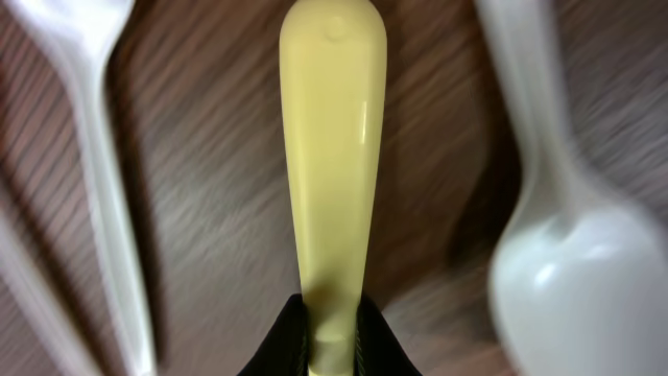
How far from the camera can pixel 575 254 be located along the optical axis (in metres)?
0.080

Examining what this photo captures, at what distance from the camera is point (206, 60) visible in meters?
0.081

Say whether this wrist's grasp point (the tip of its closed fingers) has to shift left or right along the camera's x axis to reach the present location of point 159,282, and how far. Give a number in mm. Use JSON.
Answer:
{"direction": "left", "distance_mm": 54}

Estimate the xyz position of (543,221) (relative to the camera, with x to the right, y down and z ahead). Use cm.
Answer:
(5.0, 0.8, 7.9)

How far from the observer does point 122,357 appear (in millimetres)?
122

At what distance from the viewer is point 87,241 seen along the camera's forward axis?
106 millimetres

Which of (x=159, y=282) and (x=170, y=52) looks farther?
(x=159, y=282)

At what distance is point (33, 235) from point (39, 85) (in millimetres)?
50

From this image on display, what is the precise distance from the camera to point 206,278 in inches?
4.05

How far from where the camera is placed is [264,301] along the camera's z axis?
0.102m

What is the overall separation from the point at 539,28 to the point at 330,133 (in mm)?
47

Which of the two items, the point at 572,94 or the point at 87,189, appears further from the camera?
the point at 87,189

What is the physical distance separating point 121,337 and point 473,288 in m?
0.118

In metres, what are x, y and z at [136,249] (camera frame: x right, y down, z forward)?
(-0.060, 0.019, 0.104)

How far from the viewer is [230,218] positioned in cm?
9.4

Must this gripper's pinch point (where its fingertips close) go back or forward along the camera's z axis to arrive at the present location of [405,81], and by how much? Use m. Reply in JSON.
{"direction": "back", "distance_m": 0.020}

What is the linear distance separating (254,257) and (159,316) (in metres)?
0.044

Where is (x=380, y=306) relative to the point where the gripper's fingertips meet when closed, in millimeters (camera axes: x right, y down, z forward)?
(14, -1, 1)

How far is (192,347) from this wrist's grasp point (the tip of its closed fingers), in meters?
0.054

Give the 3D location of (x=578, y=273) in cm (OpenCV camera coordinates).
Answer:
(6.1, 2.1, 8.2)

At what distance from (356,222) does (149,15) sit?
2.73 inches

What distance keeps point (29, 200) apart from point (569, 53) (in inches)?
5.90

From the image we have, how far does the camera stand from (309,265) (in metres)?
0.085

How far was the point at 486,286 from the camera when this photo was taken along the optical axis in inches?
3.48
